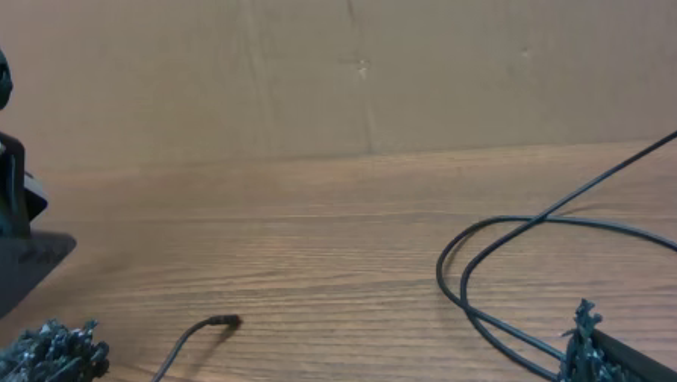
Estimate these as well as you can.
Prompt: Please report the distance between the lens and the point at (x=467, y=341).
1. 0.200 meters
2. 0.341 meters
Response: 2.

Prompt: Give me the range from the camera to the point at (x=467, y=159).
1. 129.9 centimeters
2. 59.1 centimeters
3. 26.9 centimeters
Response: 2.

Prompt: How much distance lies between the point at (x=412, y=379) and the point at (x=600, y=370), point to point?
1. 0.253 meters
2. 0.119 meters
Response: 1.

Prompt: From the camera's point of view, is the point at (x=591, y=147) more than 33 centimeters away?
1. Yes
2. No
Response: 1.

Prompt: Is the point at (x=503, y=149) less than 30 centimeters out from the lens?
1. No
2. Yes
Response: 1.

